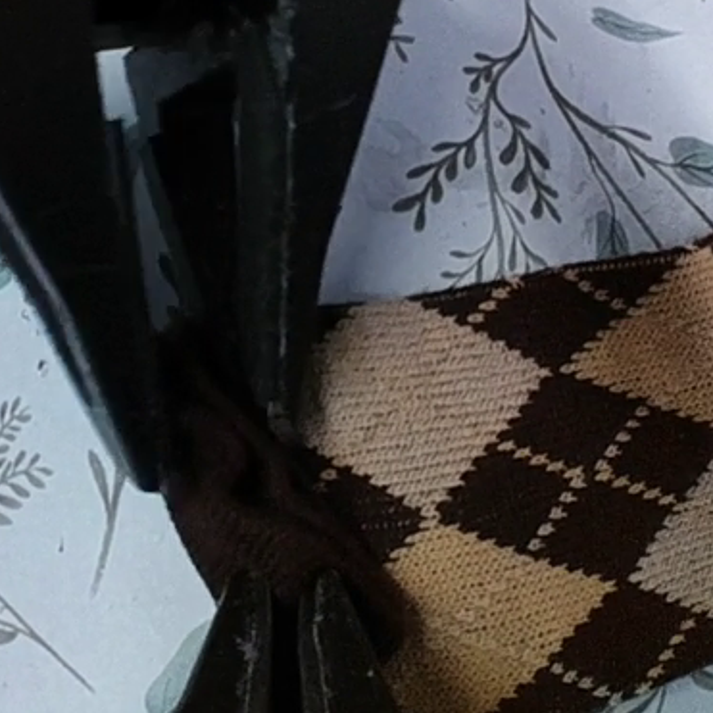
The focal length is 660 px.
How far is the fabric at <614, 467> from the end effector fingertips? 5.8 centimeters
